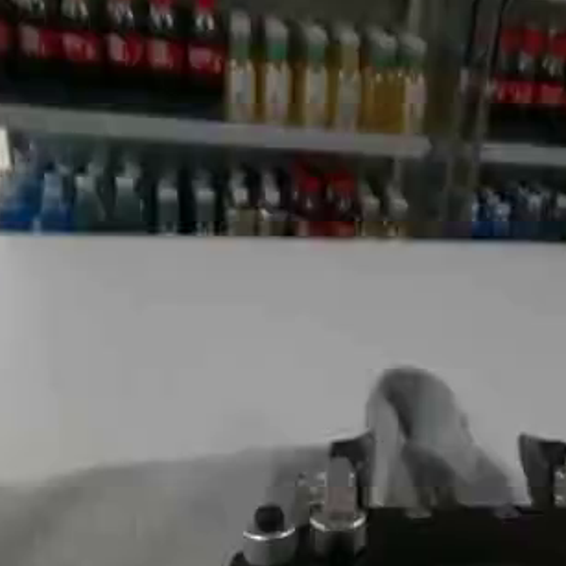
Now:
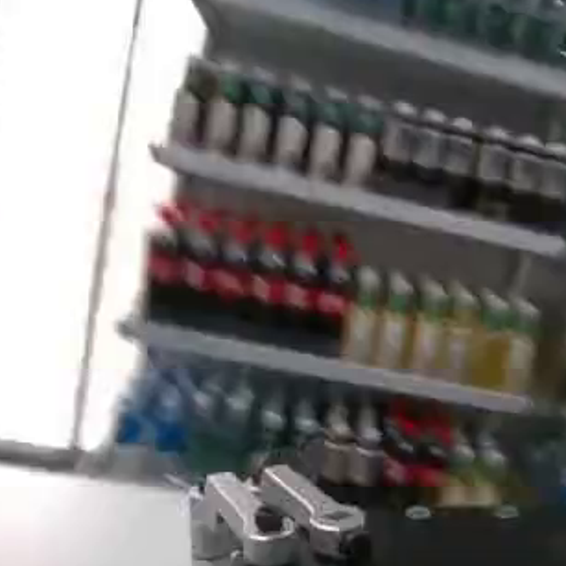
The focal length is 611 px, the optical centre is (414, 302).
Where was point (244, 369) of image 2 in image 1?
[122, 146]
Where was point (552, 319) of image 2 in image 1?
[442, 53]
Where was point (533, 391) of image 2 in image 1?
[432, 132]
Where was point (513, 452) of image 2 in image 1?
[418, 197]
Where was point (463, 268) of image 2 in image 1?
[341, 4]
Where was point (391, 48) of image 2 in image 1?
out of view
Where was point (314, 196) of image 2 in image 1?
out of view
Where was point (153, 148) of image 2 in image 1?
out of view
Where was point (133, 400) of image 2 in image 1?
[11, 195]
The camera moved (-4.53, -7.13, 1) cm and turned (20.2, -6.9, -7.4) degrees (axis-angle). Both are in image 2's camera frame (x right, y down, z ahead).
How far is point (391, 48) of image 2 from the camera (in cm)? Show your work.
In image 1: out of view, so can't triangulate
Estimated depth ≈ 124.0 cm
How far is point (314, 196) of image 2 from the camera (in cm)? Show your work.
In image 1: out of view, so can't triangulate
Estimated depth ≈ 125.3 cm
